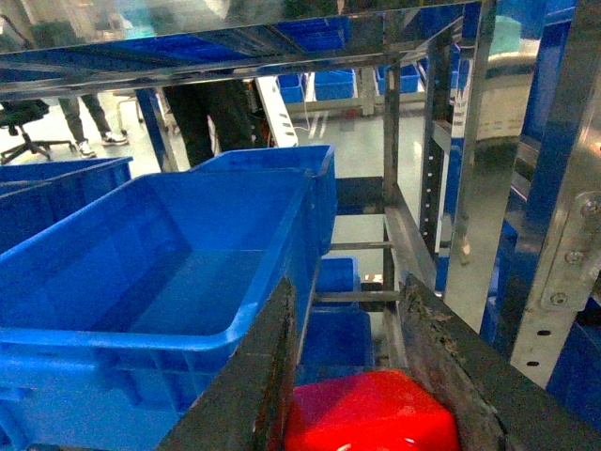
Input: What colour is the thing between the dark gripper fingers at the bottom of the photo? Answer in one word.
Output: red
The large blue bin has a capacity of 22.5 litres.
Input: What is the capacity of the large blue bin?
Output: 22.5 litres
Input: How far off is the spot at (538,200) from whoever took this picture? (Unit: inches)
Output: 13 in.
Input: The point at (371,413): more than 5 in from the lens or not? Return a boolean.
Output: False
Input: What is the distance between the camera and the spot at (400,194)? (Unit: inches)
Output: 42 in.
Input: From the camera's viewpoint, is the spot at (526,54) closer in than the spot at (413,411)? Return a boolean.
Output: False
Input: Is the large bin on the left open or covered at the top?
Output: open
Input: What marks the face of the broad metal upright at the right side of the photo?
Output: round holes or bolts
